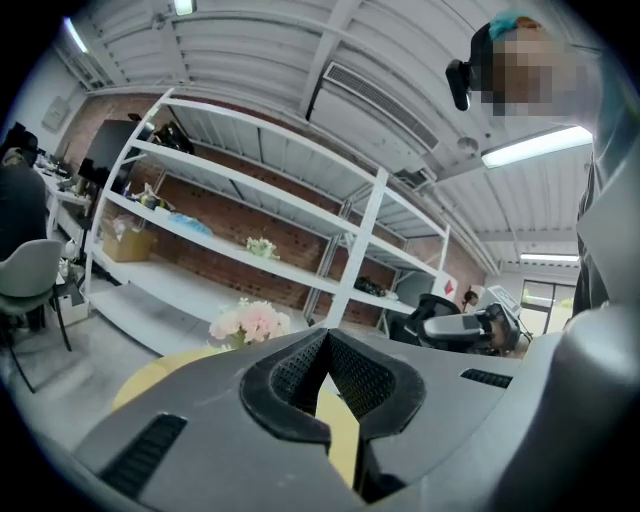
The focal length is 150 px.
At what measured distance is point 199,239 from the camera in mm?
721

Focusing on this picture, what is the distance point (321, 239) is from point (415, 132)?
1456mm

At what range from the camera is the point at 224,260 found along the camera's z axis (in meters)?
1.319

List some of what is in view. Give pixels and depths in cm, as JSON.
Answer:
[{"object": "flowers", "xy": [250, 322], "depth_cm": 22.7}]

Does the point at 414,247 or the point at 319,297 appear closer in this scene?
the point at 319,297

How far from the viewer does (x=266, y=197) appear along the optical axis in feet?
3.427

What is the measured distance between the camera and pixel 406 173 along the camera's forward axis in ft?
5.778

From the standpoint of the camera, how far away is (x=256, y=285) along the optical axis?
1417 mm

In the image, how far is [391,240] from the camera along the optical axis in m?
1.875

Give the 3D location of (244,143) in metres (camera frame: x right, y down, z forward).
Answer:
(-0.686, -0.994, 1.067)

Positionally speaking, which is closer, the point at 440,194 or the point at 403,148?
the point at 403,148

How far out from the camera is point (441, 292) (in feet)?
4.574

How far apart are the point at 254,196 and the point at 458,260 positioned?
144.53 inches

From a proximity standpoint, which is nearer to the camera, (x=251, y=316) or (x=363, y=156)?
(x=251, y=316)

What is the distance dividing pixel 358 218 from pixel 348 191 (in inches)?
17.82

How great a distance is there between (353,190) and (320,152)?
0.527 m

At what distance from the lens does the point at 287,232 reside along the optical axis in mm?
1498

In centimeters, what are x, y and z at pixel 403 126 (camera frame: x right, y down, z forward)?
(75.8, -121.0, 105.1)
